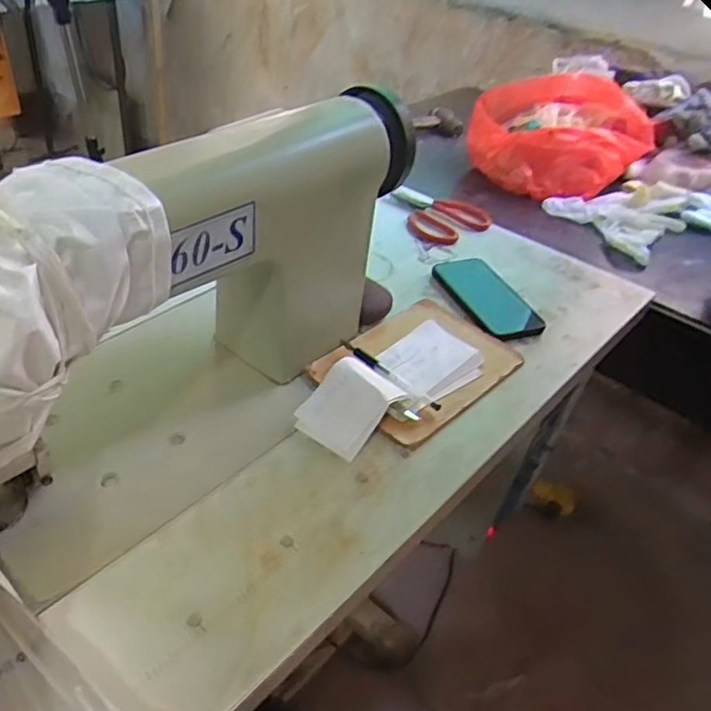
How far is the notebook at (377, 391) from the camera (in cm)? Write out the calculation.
Edges: (303, 434), (463, 341)
Actual size ≈ 18.9 cm
Apparent size = √((463 − 303)² + (434 − 341)²) = 185 px
Focal length ≈ 620 px
Depth = focal length × actual size / apparent size = 620 × 18.9 / 185 = 63.3 cm
